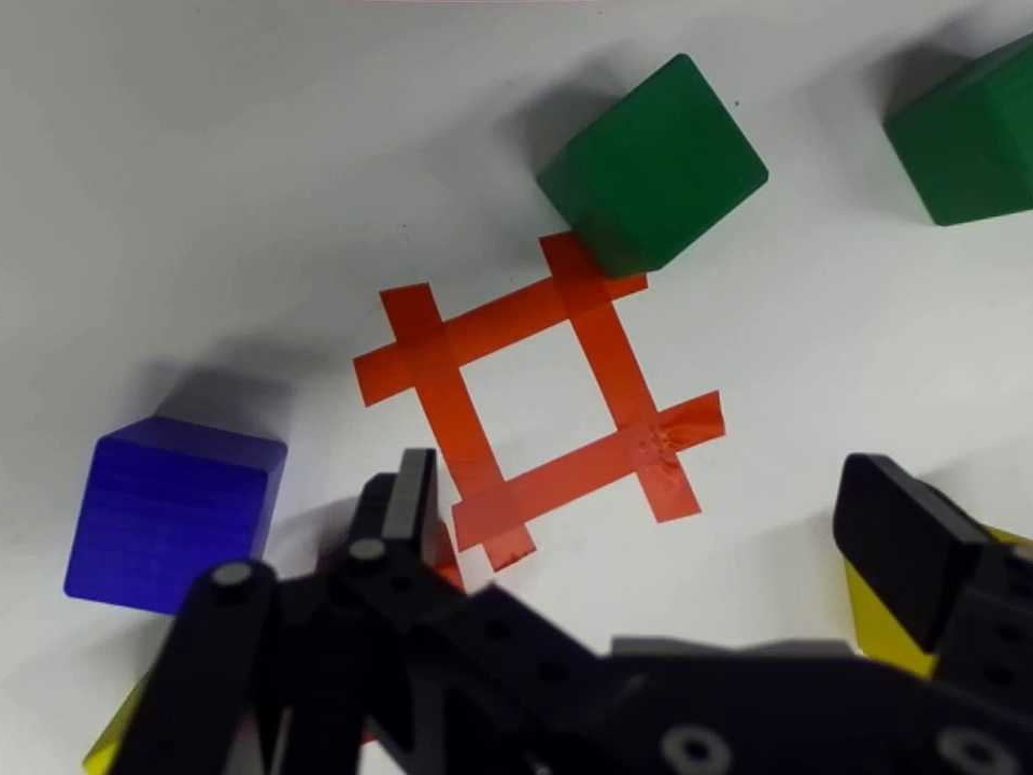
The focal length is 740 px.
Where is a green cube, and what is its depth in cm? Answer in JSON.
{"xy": [663, 161], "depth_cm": 23.1}
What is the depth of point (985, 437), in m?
0.311
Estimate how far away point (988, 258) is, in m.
0.306
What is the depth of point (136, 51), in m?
0.254
